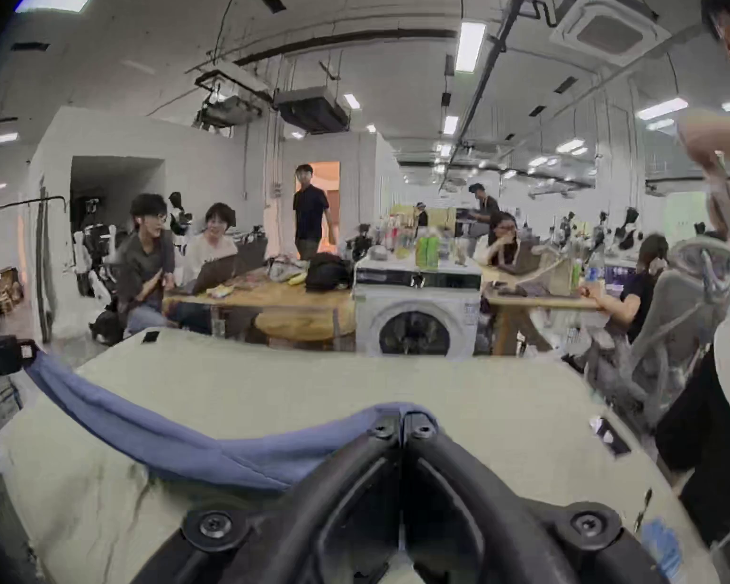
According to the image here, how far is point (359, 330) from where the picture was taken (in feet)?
4.319

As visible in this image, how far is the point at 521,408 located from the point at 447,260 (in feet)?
2.510

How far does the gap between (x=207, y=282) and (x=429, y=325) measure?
3.612 ft

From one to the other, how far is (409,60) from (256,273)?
708.5 centimetres

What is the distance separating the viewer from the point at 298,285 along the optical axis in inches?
52.73

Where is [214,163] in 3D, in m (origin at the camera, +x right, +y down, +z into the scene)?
(-3.271, -2.708, 4.793)

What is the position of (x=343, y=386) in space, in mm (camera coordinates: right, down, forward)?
(-70, 296, 810)

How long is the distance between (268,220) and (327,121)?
254.1 cm

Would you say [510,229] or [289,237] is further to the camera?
[289,237]

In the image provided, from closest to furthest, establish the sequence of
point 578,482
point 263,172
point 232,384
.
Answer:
point 578,482 < point 232,384 < point 263,172

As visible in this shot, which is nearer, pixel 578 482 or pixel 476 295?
pixel 578 482

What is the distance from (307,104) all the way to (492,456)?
5595mm

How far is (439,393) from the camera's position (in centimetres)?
75.3

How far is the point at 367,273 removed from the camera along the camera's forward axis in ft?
4.041

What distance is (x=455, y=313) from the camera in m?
1.188

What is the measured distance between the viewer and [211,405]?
67.8cm

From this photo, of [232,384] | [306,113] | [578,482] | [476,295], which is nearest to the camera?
[578,482]

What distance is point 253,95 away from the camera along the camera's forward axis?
443.8 centimetres

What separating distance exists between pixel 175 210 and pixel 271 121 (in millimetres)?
3488

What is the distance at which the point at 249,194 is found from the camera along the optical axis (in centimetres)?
561.1

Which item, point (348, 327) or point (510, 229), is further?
point (510, 229)

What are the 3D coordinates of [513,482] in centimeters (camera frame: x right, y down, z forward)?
(29.3, 39.7, 40.3)

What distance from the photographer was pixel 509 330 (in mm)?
1205
